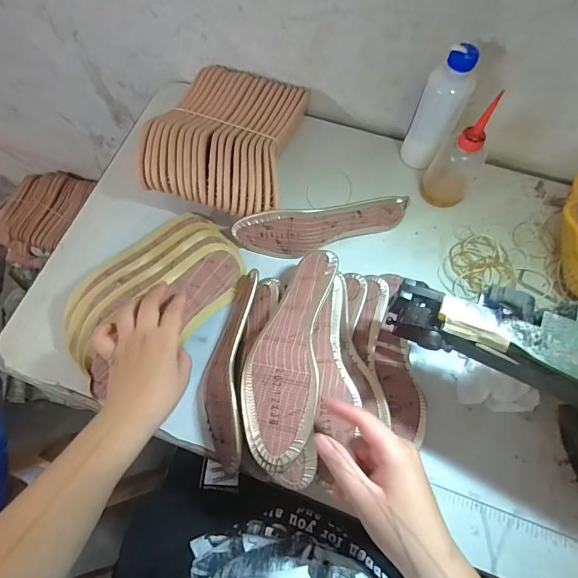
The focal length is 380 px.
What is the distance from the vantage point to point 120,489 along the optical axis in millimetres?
715

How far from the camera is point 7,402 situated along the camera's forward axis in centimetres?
118.5

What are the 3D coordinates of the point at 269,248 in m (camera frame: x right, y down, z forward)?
(-0.027, -0.056, 0.520)

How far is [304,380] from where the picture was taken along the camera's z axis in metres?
0.370

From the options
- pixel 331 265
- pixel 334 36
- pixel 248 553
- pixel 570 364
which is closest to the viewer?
pixel 570 364

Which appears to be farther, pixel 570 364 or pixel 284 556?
pixel 284 556

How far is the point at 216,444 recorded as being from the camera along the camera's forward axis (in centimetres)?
43.9

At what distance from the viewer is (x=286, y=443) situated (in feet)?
1.192

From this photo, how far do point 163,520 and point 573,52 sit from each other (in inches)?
28.45

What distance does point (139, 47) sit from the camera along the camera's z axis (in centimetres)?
60.7

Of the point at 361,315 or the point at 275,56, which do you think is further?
the point at 275,56

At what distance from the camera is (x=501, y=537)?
413 mm

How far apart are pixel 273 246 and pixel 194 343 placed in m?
0.167

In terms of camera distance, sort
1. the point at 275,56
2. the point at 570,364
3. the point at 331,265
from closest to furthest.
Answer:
the point at 570,364 < the point at 331,265 < the point at 275,56

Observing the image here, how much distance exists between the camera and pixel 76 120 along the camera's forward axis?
88.6cm

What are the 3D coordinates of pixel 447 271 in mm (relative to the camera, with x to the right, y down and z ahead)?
(216, -24, 517)

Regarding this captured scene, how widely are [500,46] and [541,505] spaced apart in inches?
20.53

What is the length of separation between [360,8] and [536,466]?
1.898ft

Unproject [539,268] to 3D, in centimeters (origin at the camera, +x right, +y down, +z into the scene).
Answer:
(33.7, -2.8, 51.1)

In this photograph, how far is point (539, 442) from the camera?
44.3 centimetres

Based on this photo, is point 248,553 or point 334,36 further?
point 334,36

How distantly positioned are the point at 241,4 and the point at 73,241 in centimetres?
39.7

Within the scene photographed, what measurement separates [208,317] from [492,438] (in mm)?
375
